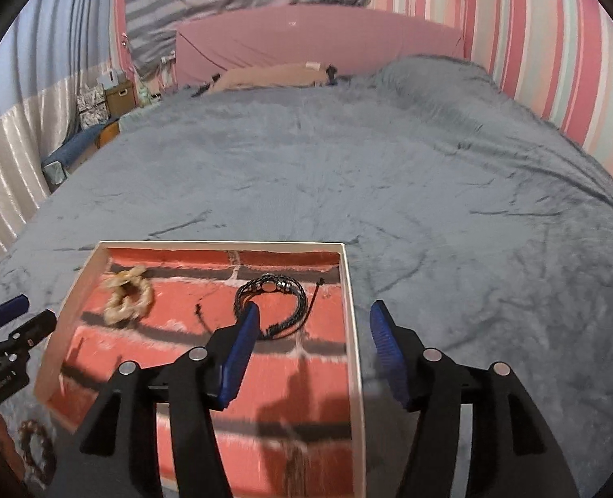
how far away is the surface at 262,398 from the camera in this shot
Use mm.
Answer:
The camera is 177 millimetres from the surface at 262,398.
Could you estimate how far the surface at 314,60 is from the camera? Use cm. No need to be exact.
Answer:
Close to 123 centimetres.
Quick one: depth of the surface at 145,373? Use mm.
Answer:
About 65 millimetres from the camera.
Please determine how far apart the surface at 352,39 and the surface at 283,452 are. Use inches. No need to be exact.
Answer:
I'd say 70 inches.
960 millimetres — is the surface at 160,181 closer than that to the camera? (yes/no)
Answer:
Yes.
